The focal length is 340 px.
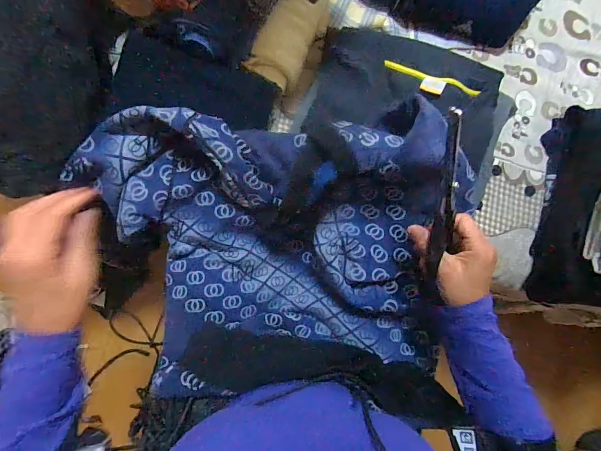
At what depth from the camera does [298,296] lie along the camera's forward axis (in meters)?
0.55

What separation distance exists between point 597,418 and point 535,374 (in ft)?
0.54

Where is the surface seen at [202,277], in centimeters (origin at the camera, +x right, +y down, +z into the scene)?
(-14.6, 7.8, 49.6)

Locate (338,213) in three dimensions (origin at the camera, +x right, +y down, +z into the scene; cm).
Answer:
(5.4, -1.7, 49.2)

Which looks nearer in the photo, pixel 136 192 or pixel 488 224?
pixel 136 192

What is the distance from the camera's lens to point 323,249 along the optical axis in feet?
1.59

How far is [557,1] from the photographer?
60.8cm

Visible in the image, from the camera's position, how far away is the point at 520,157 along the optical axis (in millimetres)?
564

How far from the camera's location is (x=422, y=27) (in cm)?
58.8

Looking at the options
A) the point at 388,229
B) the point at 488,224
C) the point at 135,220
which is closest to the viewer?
the point at 135,220

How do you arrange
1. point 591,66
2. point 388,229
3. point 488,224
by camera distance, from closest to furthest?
1. point 388,229
2. point 488,224
3. point 591,66

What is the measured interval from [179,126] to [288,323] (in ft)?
1.07

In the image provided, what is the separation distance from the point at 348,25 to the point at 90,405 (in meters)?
1.05

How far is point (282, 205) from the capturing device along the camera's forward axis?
493 millimetres

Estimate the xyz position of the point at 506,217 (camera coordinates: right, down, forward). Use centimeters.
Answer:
(33.2, -1.3, 54.7)

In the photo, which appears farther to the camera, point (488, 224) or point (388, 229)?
point (488, 224)

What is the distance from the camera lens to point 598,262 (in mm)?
434

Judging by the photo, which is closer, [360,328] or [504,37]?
[360,328]

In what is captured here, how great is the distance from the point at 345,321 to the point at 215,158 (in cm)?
30.9

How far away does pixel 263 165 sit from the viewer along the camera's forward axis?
0.48 m

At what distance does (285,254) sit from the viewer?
1.781 ft

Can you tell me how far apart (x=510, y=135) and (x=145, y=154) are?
22.45 inches

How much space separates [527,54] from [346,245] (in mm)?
474
